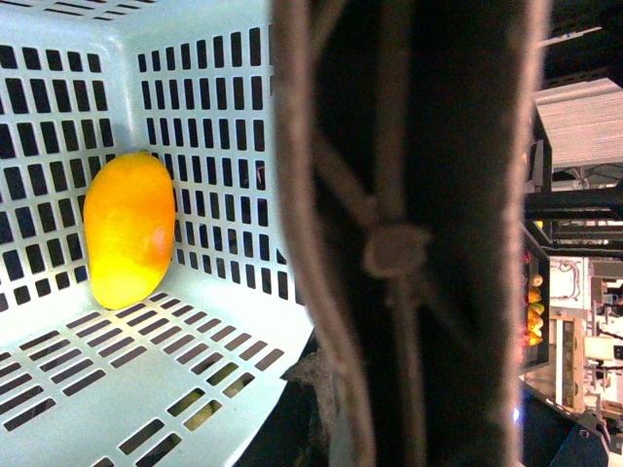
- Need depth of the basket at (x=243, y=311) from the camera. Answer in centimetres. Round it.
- Approx. 30 centimeters
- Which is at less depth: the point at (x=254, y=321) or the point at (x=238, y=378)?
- The point at (x=238, y=378)
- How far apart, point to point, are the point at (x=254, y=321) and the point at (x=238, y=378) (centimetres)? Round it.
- Approx. 5 centimeters
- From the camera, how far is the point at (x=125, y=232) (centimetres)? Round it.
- Approx. 28 centimeters
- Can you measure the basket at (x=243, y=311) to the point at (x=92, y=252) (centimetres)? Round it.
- Approx. 12 centimeters
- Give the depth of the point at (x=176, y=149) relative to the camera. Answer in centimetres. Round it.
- Approx. 29 centimeters
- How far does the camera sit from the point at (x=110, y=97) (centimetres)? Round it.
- Approx. 29 centimeters
